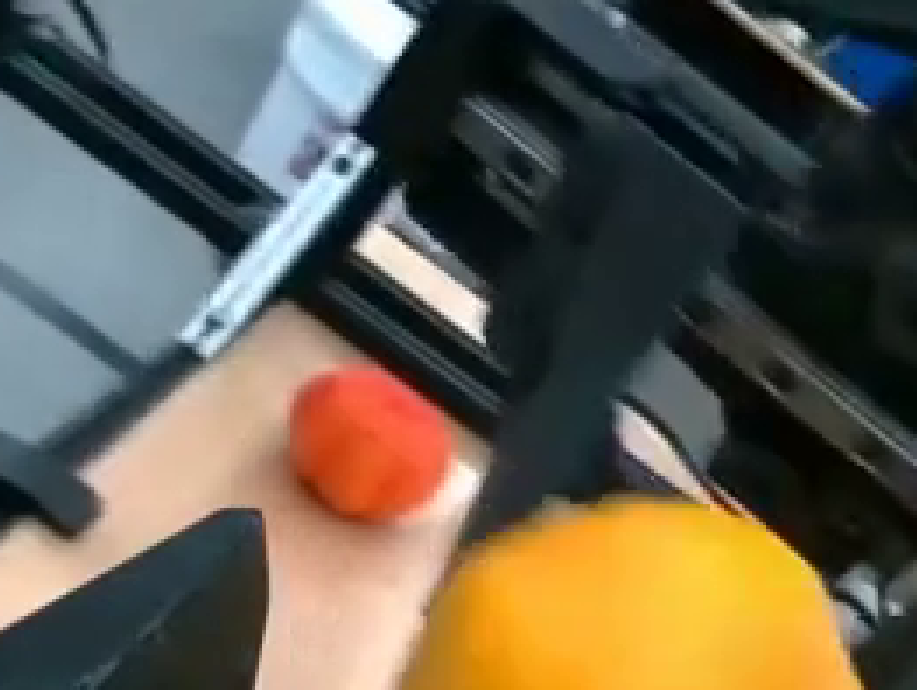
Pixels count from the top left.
Query: how wide the red-orange fruit located at [376, 450] is? Measure in cm. Return JSON.
Result: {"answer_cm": 7.8}
